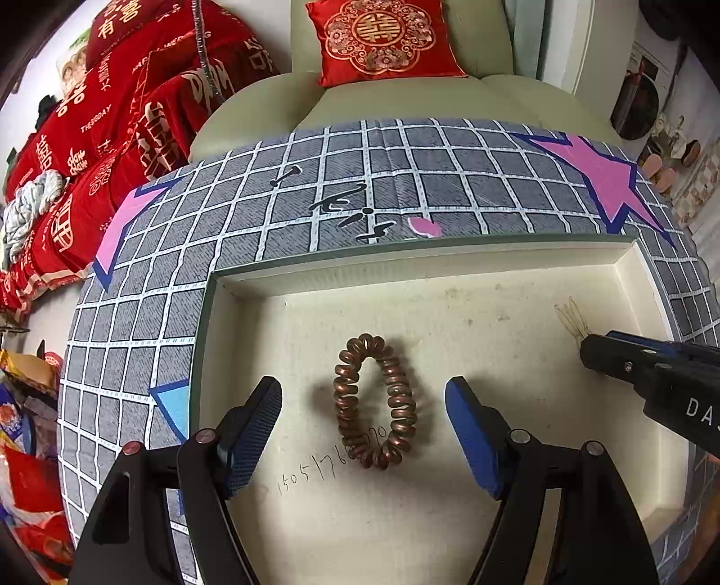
Depth reading at the spot at x=173, y=405 in centimetres? Answer: 14.1 cm
In this picture, how far from the camera is the grey checked cloth at x=405, y=179 in centimetres? Answer: 20.1 cm
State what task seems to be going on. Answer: Picking up a brown coiled hair tie
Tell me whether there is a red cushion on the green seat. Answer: Yes, a red cushion with a decorative pattern is on the green seat.
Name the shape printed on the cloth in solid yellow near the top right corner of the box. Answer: The shape there is a star, but it is pink with a dark blue border rather than yellow.
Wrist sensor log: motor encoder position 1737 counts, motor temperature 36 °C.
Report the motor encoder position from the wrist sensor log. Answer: The motor encoder position is 1737 counts.
